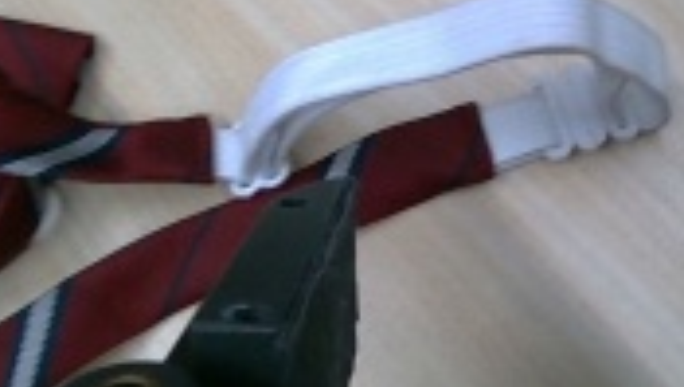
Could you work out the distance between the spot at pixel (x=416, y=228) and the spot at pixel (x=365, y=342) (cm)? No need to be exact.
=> 2
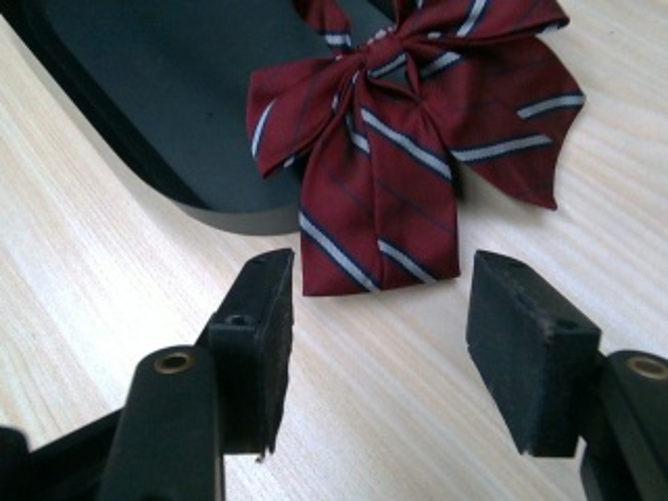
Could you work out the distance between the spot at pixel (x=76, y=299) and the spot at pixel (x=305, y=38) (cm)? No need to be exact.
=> 17
